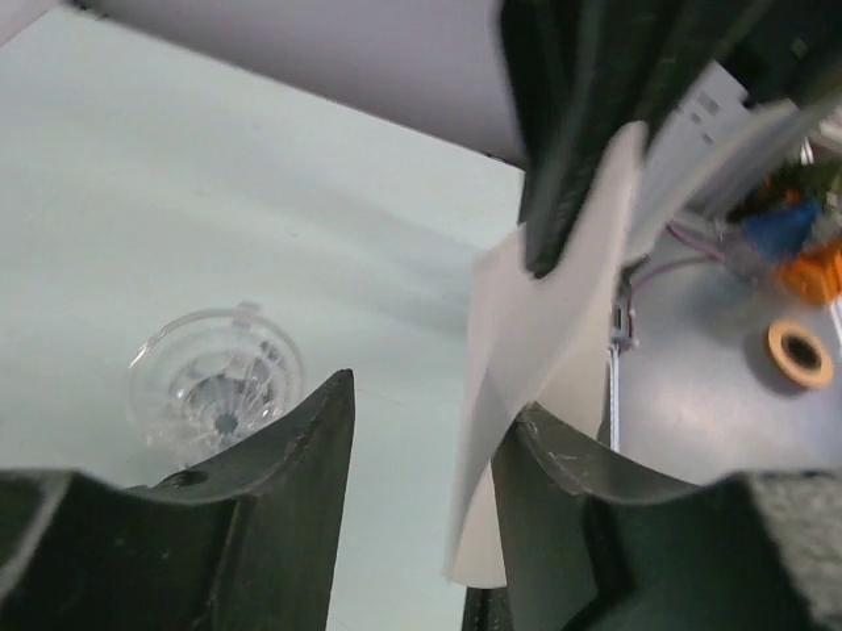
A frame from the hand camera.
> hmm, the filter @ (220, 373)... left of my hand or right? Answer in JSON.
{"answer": "left"}
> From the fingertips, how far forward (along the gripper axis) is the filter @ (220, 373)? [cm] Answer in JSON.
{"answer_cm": 12.5}
